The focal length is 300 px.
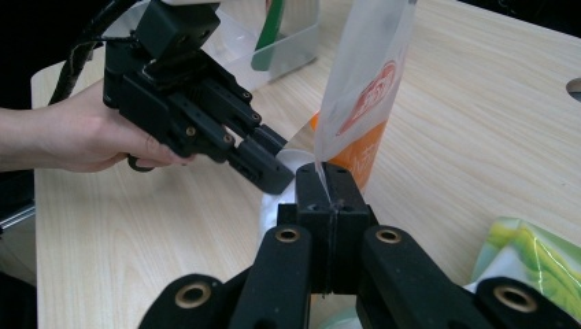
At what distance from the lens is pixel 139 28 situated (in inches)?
6.58

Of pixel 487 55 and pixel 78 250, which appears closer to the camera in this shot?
pixel 78 250

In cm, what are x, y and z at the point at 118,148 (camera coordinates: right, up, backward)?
(-12.2, 1.1, -21.0)

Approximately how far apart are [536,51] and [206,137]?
38.9 centimetres

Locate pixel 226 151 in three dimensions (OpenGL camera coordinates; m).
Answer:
(-0.039, 0.008, -0.184)

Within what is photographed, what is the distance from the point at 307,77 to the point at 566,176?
268 mm

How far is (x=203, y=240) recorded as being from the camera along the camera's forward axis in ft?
0.808

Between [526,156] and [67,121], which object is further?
[526,156]

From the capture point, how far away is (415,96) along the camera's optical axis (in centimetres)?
32.1

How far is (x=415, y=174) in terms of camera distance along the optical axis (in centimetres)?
25.8

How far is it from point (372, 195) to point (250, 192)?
107mm

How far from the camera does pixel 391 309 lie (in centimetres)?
5.5

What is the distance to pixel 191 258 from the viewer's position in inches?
9.36

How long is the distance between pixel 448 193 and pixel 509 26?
0.950 feet

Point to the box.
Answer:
(288, 47)

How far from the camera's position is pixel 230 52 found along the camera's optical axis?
0.431m

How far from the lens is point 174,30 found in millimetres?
164

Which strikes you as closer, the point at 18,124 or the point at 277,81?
the point at 18,124

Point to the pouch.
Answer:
[363,82]
